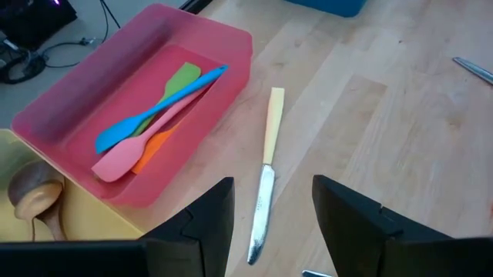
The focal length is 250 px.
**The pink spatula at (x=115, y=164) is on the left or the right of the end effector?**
Left

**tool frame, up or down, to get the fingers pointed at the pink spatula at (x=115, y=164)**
Down

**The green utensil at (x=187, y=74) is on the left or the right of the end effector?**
Left

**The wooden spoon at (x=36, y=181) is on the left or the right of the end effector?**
Left

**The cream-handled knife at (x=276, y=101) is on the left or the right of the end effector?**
Right

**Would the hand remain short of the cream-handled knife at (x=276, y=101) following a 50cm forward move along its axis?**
Nope

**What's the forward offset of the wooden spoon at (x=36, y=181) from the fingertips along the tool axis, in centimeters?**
Around 16.6cm

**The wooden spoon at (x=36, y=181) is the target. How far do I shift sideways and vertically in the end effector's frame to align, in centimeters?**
Left by 26.7cm and down by 9.3cm

